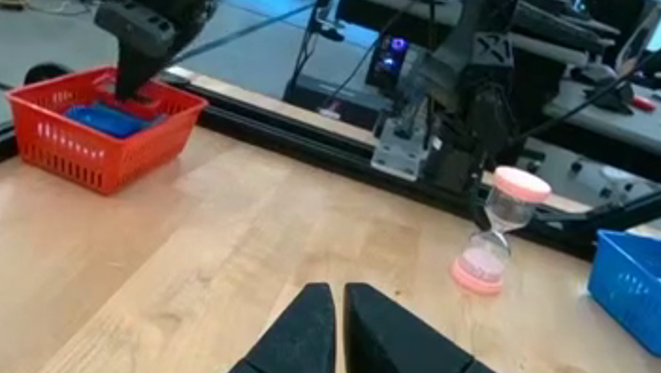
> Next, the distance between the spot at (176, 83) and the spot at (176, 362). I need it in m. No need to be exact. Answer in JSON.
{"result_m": 0.46}
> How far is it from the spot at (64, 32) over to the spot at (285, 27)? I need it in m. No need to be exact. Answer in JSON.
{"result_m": 1.77}
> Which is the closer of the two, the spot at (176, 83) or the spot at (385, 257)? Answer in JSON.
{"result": "spot at (385, 257)"}
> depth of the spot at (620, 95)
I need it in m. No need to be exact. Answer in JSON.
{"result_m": 1.07}
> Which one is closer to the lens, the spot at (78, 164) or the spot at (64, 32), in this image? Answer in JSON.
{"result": "spot at (78, 164)"}
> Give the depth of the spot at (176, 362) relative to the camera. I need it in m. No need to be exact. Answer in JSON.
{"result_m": 0.34}
